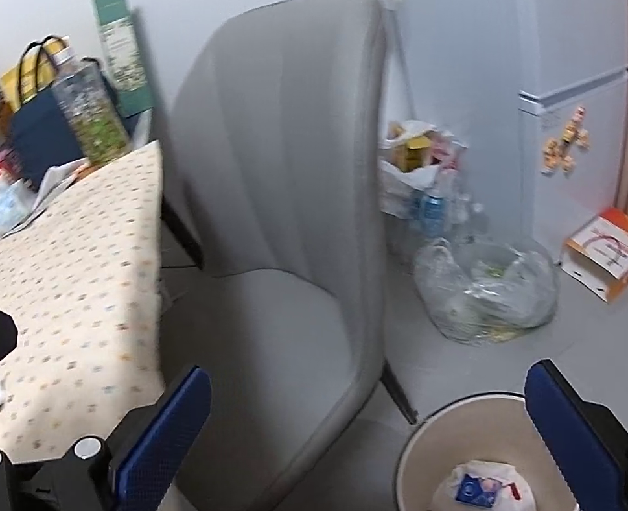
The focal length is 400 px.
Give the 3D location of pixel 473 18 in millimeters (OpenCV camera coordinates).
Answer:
(342, -537, 728)

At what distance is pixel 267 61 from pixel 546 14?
55.2 cm

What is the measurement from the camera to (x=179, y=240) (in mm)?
1118

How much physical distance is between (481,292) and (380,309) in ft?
1.66

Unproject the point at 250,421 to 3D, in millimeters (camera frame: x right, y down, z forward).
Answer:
(-95, 233, 527)

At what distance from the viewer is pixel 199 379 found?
0.11 metres

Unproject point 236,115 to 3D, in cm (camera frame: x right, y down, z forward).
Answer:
(-13.2, -22.9, 62.2)

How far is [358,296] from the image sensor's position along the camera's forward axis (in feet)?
1.55

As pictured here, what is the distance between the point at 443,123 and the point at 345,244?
0.80 m

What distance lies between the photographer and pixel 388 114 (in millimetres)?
1198

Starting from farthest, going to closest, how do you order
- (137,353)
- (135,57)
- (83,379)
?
(135,57)
(137,353)
(83,379)

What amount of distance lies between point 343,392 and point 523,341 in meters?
0.65

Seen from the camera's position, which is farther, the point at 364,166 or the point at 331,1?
the point at 331,1

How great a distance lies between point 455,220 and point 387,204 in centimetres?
19.6

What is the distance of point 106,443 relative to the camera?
0.239ft

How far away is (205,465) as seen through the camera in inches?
19.32

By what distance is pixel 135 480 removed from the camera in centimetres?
6.8

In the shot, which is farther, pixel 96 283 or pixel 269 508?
pixel 269 508

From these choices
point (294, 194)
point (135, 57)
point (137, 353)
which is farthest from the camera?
point (135, 57)

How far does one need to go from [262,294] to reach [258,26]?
458mm

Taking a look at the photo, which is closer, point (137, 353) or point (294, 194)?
point (137, 353)

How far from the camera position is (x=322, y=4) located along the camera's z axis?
1.457ft

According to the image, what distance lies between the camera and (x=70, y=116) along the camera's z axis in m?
0.56
